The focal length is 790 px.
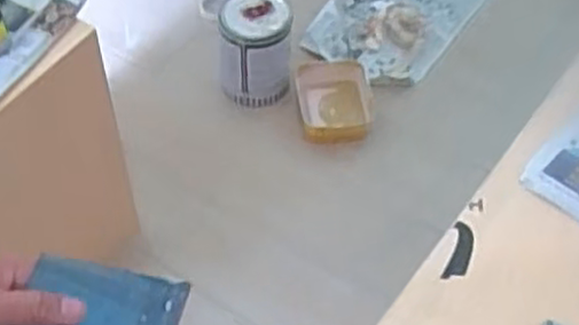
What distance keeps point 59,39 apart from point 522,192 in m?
0.753

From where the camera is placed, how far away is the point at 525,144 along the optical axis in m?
0.691

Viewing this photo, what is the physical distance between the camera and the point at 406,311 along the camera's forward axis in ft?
1.935

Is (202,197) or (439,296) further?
(202,197)

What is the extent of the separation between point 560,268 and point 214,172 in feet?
3.884

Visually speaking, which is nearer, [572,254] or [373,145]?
[572,254]

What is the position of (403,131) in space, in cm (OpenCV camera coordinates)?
(25.1, -6.8, 177.9)

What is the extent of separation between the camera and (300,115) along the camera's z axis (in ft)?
5.916

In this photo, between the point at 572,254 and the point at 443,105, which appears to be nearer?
the point at 572,254

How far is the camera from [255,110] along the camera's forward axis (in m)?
1.809

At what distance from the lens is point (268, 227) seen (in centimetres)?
164.4

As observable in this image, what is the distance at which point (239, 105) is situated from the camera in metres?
1.816

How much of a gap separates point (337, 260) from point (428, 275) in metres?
0.958

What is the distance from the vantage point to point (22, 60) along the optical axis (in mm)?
1144

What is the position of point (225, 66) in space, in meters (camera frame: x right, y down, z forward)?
(-0.151, -0.220, 1.849)

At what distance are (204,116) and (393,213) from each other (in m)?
0.500

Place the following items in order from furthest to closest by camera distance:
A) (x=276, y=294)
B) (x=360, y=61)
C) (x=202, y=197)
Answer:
(x=360, y=61), (x=202, y=197), (x=276, y=294)

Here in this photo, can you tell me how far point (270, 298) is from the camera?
151.4 centimetres

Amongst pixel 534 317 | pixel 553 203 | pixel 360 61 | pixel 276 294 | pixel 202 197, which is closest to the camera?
pixel 534 317

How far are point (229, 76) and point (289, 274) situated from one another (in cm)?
50.0

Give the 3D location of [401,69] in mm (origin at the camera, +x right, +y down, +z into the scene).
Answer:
(260, -214, 1873)

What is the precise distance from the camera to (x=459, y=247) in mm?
629

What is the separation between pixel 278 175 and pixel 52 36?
2.238 ft
